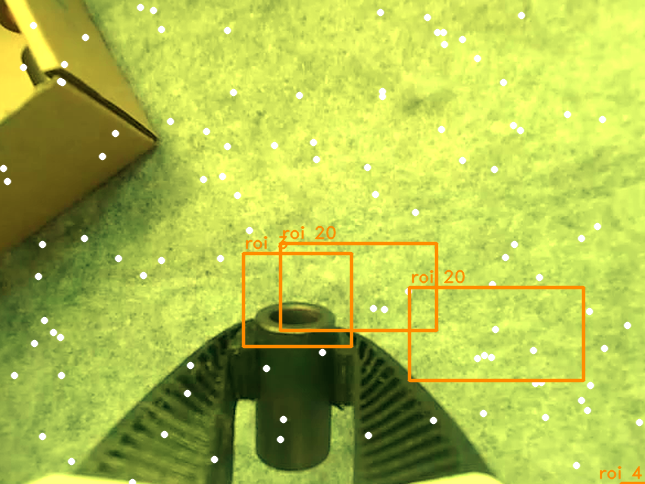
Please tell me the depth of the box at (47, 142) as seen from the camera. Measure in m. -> 0.144 metres
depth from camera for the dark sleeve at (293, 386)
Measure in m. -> 0.111 metres
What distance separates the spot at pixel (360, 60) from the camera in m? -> 0.164 metres
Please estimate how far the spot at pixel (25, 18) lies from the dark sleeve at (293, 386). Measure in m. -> 0.117 metres
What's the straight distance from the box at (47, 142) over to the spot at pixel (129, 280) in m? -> 0.051 metres
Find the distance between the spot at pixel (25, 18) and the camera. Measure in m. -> 0.131 metres
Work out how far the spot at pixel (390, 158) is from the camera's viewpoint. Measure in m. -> 0.156 metres
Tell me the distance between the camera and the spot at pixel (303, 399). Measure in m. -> 0.111 metres
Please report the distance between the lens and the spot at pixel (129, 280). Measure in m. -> 0.169 metres
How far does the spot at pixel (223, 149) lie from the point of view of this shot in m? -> 0.170 metres
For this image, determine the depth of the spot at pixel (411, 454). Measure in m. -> 0.083 metres
